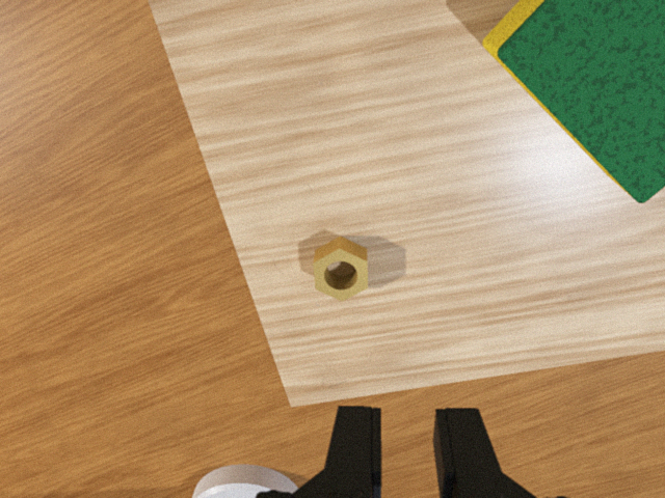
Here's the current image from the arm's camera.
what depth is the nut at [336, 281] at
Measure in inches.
13.4in
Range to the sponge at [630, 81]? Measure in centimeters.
24.4cm
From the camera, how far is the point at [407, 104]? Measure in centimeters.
29.4cm
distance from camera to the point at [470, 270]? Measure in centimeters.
34.1cm
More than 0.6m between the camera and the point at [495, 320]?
no
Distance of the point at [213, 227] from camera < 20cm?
no
